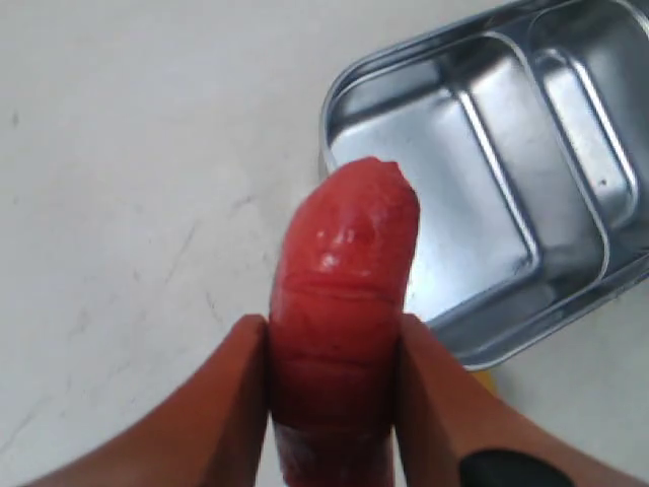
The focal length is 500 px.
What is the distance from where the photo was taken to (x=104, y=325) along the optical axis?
9.68 inches

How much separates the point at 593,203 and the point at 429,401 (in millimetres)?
227

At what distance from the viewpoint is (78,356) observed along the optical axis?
24.1 centimetres

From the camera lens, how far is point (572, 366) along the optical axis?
11.88 inches

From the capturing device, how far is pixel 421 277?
0.287 m

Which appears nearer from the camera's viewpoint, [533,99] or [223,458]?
[223,458]

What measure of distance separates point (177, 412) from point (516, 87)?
0.857ft

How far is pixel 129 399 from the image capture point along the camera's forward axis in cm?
24.3

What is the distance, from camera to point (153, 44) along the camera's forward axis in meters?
0.274

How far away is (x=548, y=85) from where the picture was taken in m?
0.328

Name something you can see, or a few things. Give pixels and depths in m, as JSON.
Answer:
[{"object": "sausage", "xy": [345, 274], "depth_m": 0.096}]

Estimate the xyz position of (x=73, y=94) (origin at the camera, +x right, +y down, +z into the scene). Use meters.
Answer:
(-0.129, -0.065, 0.260)

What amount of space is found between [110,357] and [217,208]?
0.294 ft

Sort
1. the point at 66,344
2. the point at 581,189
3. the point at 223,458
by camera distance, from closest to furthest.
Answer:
the point at 223,458
the point at 66,344
the point at 581,189

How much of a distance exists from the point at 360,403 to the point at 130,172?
21.7cm

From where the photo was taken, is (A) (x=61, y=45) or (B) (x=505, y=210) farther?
(B) (x=505, y=210)

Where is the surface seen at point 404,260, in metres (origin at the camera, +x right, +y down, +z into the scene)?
(0.016, 0.008, 0.102)

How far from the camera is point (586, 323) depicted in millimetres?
309
